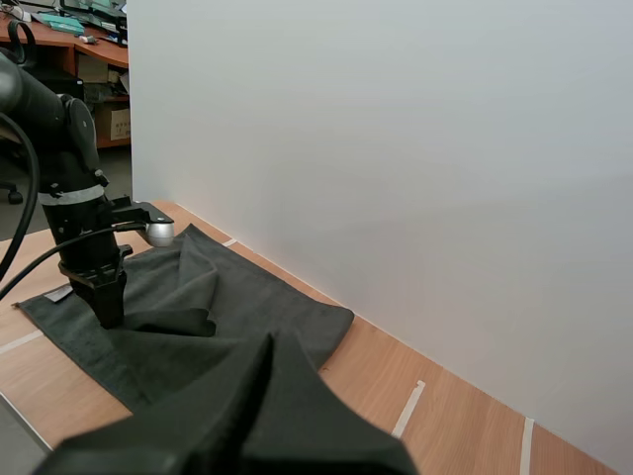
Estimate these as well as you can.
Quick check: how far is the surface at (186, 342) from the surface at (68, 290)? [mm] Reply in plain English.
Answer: ~210 mm
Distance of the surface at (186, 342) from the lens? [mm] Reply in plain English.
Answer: It's roughly 505 mm from the lens.
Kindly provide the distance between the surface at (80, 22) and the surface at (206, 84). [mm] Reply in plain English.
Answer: ~2067 mm
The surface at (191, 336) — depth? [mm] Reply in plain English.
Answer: Approximately 519 mm.
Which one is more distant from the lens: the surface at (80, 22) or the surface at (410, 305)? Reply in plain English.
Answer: The more distant is the surface at (80, 22).
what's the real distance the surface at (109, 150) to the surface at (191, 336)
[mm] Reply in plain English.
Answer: 2434 mm or so.
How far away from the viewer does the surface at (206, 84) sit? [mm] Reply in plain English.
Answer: The camera is 700 mm from the surface at (206, 84).
